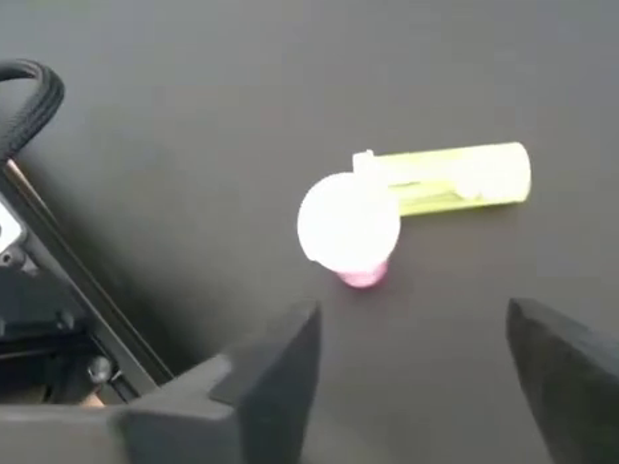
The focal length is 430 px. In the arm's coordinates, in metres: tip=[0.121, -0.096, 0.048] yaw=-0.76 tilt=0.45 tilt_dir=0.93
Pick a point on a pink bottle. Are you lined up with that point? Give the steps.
Pink bottle: at (350, 233)
Spot straight below the gripper: (405, 307)
Error right in the picture ~ -0.014 m
Error up in the picture ~ 0.021 m
Picture right, in the arm's axes = (cos(yaw), sin(yaw)) = (cos(-0.76), sin(-0.76)) = (0.725, -0.689)
Picture up, in the arm's axes = (-sin(yaw), cos(yaw)) = (0.689, 0.725)
Move = error right * picture right + error up * picture up = -0.014 * (0.725, -0.689) + 0.021 * (0.689, 0.725) = (0.004, 0.025) m
Target = tip + move = (0.121, -0.096) + (0.004, 0.025) = (0.125, -0.071) m
Distance to move = sqrt(0.004**2 + 0.025**2) = 0.025 m
Lined up (within 0.02 m)? 0.025 >= 0.02, so no
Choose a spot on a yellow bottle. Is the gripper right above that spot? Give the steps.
Yellow bottle: at (453, 178)
Spot straight below the gripper: (405, 307)
Error right in the picture ~ 0.019 m
Error up in the picture ~ 0.048 m
Picture right, in the arm's axes = (cos(yaw), sin(yaw)) = (cos(-0.76), sin(-0.76)) = (0.725, -0.689)
Picture up, in the arm's axes = (-sin(yaw), cos(yaw)) = (0.689, 0.725)
Move = error right * picture right + error up * picture up = 0.019 * (0.725, -0.689) + 0.048 * (0.689, 0.725) = (0.047, 0.022) m
Target = tip + move = (0.121, -0.096) + (0.047, 0.022) = (0.168, -0.074) m
Distance to move = sqrt(0.047**2 + 0.022**2) = 0.052 m
Lined up (within 0.02 m)? 0.052 >= 0.02, so no
